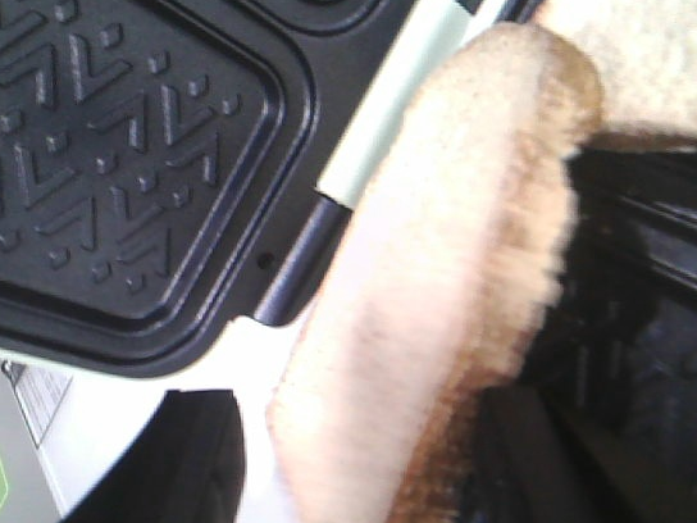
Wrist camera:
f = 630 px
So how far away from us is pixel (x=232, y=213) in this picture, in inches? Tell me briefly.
It's 7.6 in away.
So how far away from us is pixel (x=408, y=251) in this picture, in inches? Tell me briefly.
It's 4.8 in away.
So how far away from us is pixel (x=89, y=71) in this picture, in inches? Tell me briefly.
It's 6.4 in away.
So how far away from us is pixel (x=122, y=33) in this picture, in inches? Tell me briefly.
It's 6.4 in away.
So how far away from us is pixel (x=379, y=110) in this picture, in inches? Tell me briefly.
It's 7.7 in away.
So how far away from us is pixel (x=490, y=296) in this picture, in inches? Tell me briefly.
It's 4.6 in away.
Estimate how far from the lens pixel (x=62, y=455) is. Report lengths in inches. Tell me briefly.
Looks like 16.6 in.
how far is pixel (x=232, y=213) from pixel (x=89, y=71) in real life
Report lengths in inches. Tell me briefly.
Estimated: 2.2 in.
